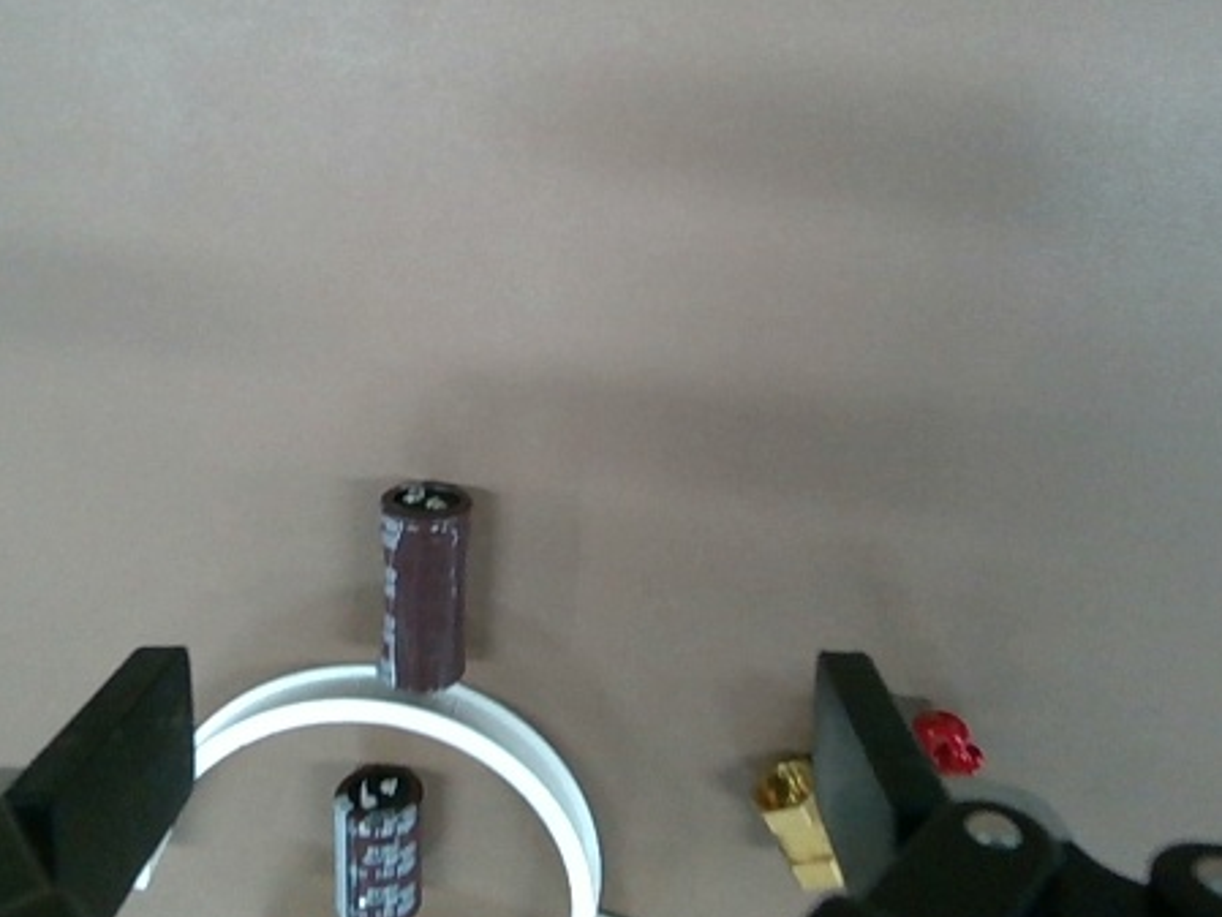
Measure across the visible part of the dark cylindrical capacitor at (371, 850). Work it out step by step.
Actual size ~ 2.7 cm
Opposite edges: (336, 850), (417, 850)
Size in pixels = 417 - 336 = 81 px
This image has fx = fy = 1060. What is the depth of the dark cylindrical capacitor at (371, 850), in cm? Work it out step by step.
Distance from the camera = focal length * actual size / size in pixels = 1060 * 2.7 / 81 = 35.3 cm
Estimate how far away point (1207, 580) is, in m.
0.349
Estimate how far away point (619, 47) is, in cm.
31.8
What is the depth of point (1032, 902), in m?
0.094
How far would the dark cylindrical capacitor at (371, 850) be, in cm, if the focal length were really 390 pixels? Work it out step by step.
Distance from the camera = focal length * actual size / size in pixels = 390 * 2.7 / 81 = 13.0 cm
